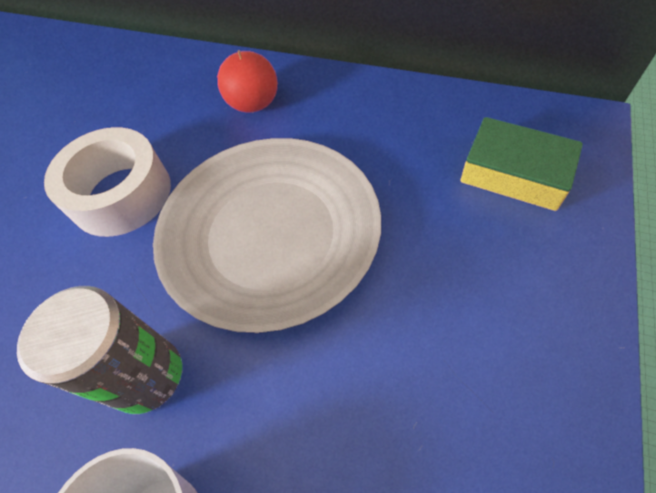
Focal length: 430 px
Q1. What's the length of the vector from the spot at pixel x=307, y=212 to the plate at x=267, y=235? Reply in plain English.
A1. Roughly 4.9 cm in a straight line.

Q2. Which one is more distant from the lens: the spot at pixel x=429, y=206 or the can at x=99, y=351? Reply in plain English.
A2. That's the spot at pixel x=429, y=206.

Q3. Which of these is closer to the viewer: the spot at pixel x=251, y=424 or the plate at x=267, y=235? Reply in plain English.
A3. It's the spot at pixel x=251, y=424.

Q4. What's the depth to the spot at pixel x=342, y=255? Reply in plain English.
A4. Depth: 42.4 cm.

